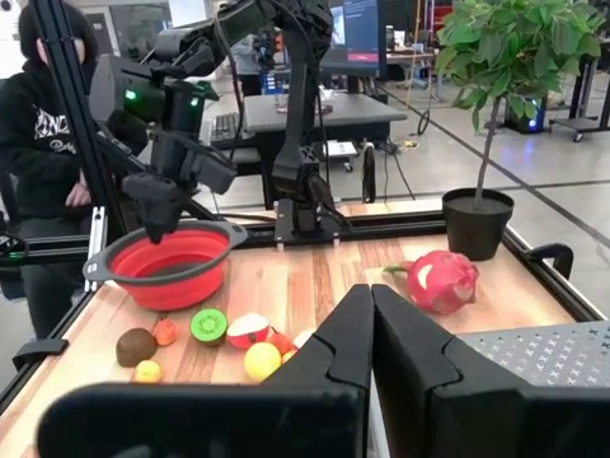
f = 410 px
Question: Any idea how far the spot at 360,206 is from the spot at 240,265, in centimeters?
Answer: 32.3 cm

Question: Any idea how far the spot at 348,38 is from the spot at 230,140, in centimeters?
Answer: 44.1 cm

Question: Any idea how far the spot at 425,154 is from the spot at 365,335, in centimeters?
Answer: 417.1 cm

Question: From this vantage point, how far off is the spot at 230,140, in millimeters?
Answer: 1228 mm

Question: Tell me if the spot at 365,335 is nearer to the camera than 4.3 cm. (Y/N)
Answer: N

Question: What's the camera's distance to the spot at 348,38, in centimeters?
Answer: 114.4 cm

